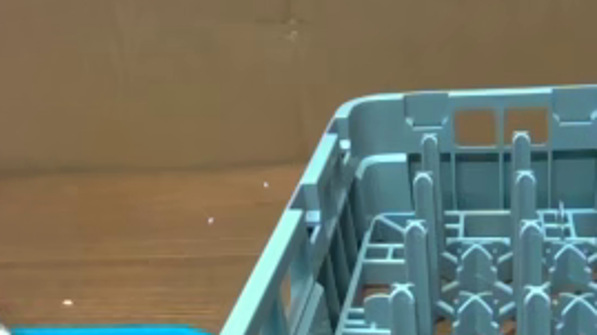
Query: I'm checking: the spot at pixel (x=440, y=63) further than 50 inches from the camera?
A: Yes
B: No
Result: B: No
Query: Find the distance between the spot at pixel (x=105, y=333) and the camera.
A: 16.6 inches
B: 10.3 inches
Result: A: 16.6 inches
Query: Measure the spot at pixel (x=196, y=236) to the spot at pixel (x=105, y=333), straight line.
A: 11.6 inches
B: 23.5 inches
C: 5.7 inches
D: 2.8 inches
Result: C: 5.7 inches
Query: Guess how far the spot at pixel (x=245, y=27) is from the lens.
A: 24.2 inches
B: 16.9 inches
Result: A: 24.2 inches
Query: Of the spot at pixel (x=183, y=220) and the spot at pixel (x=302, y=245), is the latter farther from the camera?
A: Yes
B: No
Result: B: No
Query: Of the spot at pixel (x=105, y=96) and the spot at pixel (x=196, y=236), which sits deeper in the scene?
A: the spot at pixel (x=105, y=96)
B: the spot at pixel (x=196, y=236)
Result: A: the spot at pixel (x=105, y=96)
